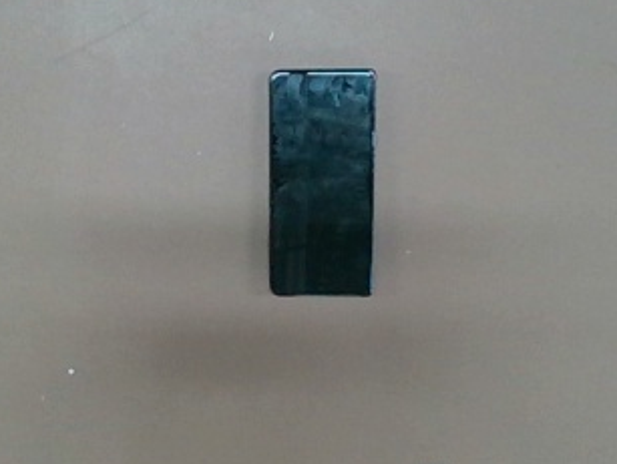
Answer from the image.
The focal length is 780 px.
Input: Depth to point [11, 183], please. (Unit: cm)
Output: 52.8 cm.
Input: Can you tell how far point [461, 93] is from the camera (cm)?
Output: 54.2 cm.
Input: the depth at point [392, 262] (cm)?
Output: 56.1 cm.
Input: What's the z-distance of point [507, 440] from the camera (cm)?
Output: 59.2 cm.
